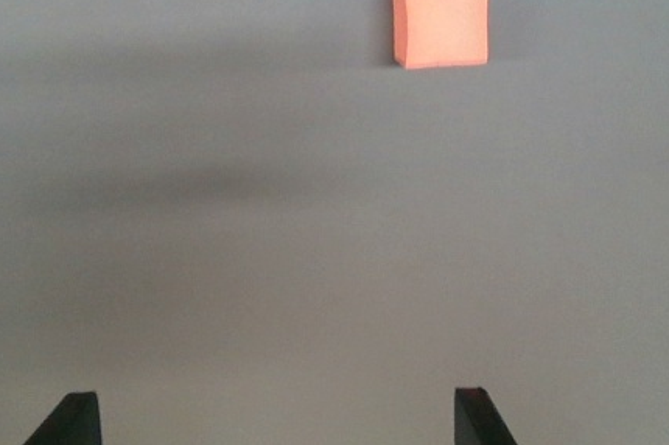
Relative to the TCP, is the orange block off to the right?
Yes.
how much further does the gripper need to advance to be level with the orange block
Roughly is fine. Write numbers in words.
Twelve inches.
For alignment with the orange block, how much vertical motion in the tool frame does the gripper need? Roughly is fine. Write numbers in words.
Up: six inches.
